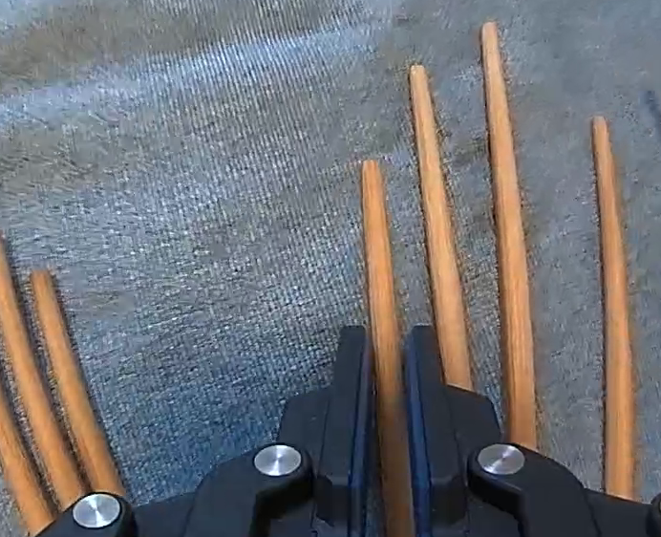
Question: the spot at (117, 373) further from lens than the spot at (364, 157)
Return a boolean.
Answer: false

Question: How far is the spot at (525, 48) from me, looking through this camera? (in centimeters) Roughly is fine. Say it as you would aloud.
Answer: sixteen centimetres

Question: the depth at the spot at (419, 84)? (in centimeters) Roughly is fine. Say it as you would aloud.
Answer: fifteen centimetres

